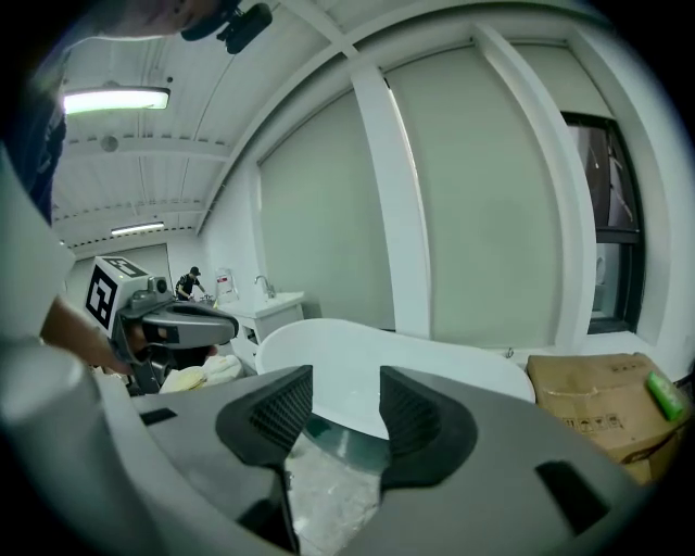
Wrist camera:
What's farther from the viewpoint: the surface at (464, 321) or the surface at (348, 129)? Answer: surface at (348, 129)
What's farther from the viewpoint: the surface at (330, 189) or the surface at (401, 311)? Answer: surface at (330, 189)
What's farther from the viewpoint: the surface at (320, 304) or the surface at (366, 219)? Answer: surface at (320, 304)
